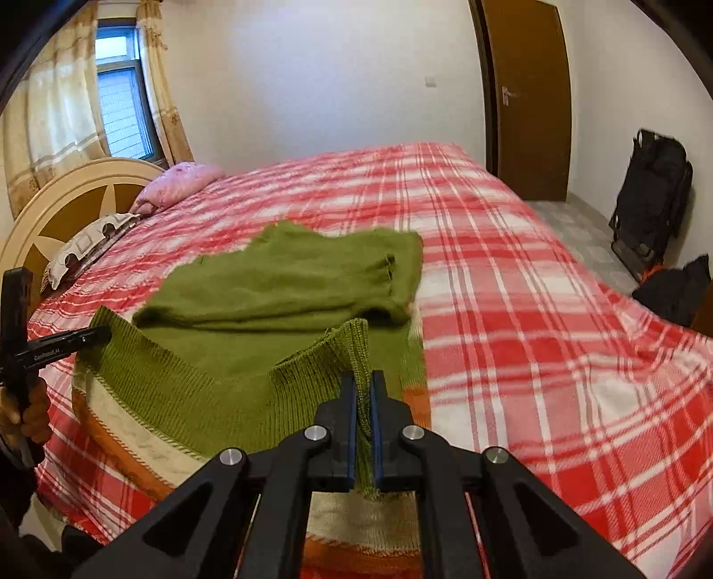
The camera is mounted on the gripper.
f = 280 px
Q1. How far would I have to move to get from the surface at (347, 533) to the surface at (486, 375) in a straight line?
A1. Best guess: 15.1 centimetres.

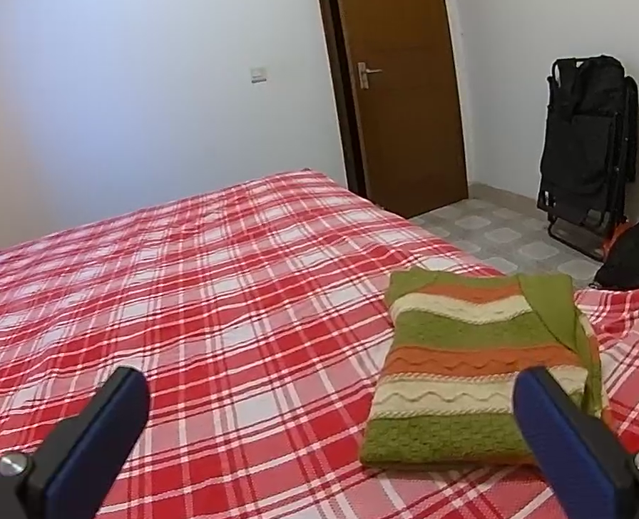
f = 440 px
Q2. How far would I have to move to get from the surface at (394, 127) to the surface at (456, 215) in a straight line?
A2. Best guess: 68.7 centimetres.

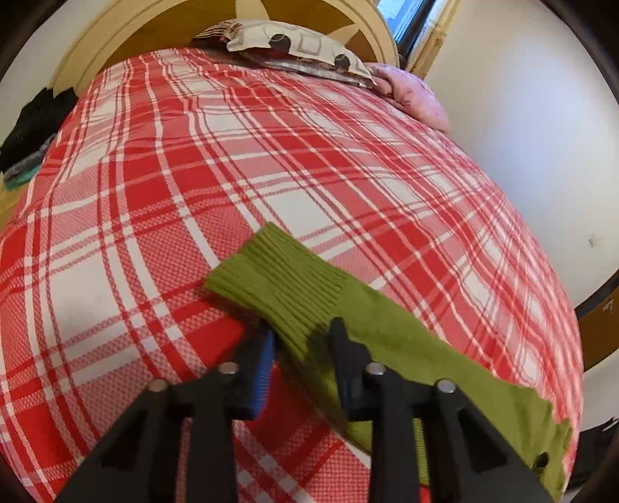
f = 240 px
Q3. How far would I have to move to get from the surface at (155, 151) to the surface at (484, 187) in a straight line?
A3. Best guess: 85.5 centimetres.

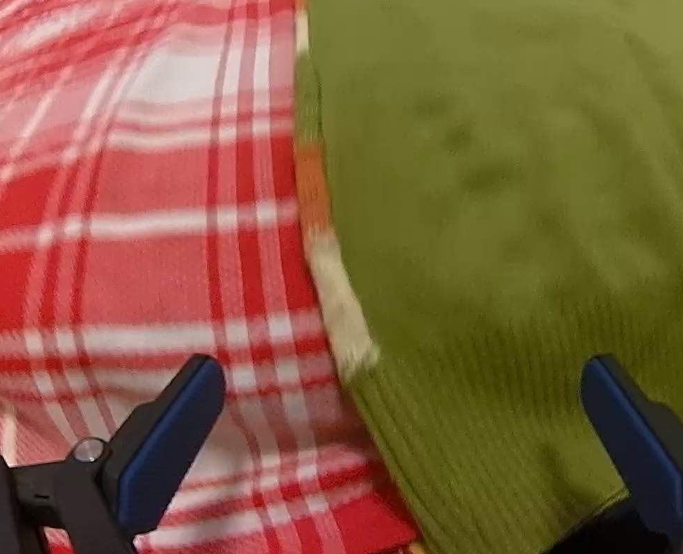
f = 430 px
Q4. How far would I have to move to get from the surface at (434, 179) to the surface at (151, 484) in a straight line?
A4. Best guess: 12.8 centimetres.

